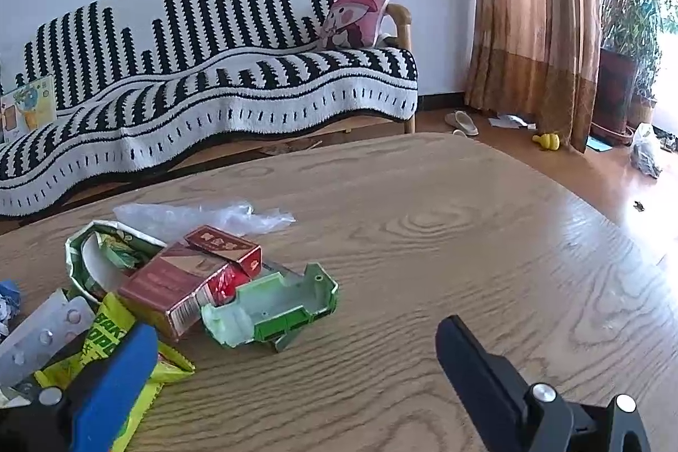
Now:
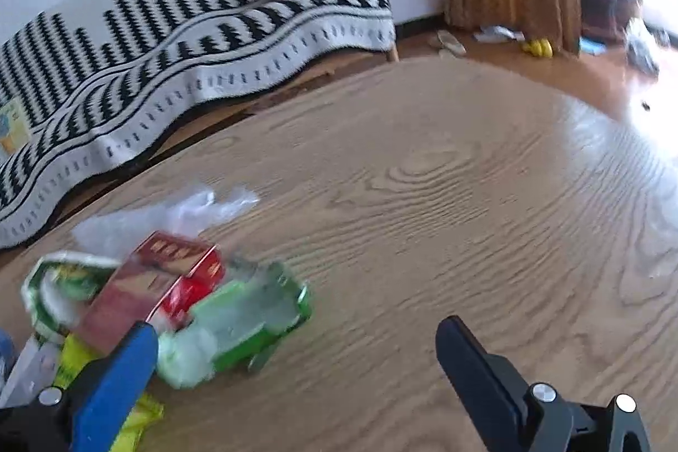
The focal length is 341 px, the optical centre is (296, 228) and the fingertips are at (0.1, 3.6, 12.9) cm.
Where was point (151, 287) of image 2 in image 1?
[199, 267]
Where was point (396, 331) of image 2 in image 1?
[395, 335]
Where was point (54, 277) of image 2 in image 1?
[98, 242]
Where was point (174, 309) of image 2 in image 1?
[219, 287]
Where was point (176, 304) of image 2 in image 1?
[222, 284]
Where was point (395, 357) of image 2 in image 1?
[394, 354]
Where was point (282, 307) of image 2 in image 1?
[312, 300]
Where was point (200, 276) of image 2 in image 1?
[243, 267]
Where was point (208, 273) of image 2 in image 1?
[250, 266]
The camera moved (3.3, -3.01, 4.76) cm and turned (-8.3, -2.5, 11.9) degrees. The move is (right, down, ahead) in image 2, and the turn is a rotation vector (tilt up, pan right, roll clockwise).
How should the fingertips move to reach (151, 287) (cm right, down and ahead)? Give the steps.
Match in image 1: (199, 267)
Lens distortion: too large to triangulate
Estimated depth ≈ 19.0 cm
Right of the camera ≈ -8.8 cm
Down from the camera ≈ 3.6 cm
Offset = (right, down, depth) − fingertips = (-8.8, 3.6, 19.0) − (0.1, 3.6, 12.9) = (-8.9, 0.0, 6.1) cm
Would the fingertips close on that exact spot? no
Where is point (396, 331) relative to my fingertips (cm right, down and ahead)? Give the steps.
Match in image 1: (395, 335)
Lens distortion: small
Without the rotation = (395, 335) rotated by (8.3, 2.5, -11.9) degrees = (423, 261)
Shift in y = 261 − 331 = -70 px
Pixels from centre = 261 − 228 = 33 px
Depth = (focal length × move down − pixels from centre × move ahead) / shift = (341 × (-3.01) − 33 × 4.76) / (-70) = (-1026.41 − 157.08) / (-70) = -1183.49 / (-70) = 16.9 cm
Right of the camera ≈ 5.3 cm
Down from the camera ≈ 5.4 cm
Offset = (right, down, depth) − fingertips = (5.3, 5.4, 16.9) − (0.1, 3.6, 12.9) = (5.2, 1.8, 4.0) cm
Would the fingertips close on that exact spot? no
